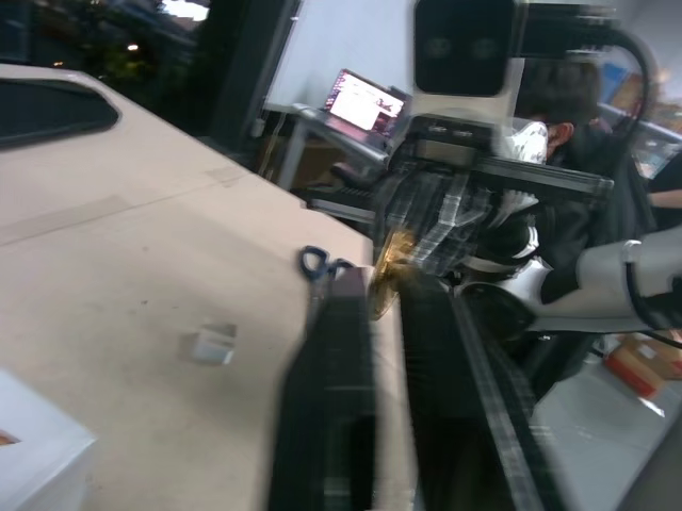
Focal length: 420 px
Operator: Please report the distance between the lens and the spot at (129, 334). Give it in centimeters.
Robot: In camera coordinates, the spot at (129, 334) has a depth of 29.6 cm.
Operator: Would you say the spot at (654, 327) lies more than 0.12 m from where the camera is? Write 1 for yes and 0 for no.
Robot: 1
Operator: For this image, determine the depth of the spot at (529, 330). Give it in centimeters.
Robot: The camera is separated from the spot at (529, 330) by 33.8 cm.
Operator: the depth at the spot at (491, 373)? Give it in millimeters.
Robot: The estimated depth of the spot at (491, 373) from the camera is 64 mm.
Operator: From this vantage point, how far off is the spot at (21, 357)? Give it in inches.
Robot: The camera sees the spot at (21, 357) at a depth of 9.6 in.
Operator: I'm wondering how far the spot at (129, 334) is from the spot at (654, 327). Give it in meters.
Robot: The direct distance between the spot at (654, 327) and the spot at (129, 334) works out to 0.357 m.
